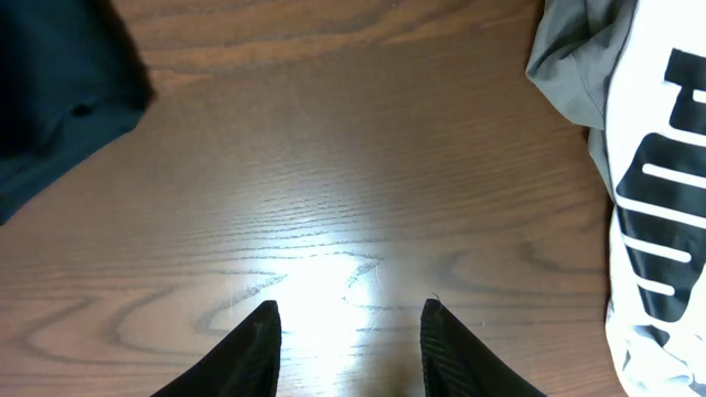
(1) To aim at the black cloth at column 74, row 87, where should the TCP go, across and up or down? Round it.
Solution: left 9 inches, up 1 inch
